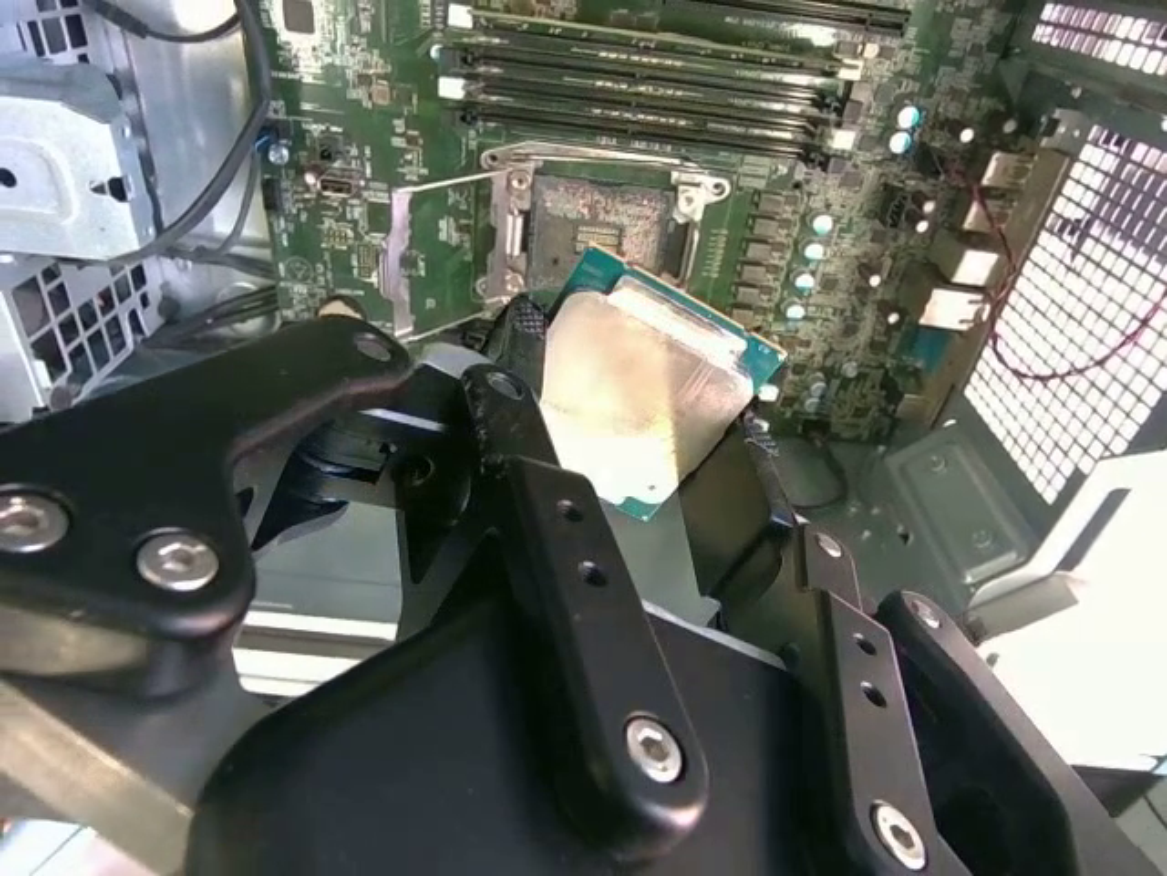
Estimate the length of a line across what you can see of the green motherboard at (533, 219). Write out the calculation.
True span ≈ 29.1 cm
Edge pixels: (270, 219), (963, 219)
Span in the image = 963 − 270 = 693 px
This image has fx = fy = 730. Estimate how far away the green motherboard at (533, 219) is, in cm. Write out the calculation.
Depth = focal length × true span / span in the image = 730 × 29.1 / 693 = 30.7 cm
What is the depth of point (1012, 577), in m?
0.241
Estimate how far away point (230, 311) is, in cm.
34.6
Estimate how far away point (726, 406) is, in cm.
14.4
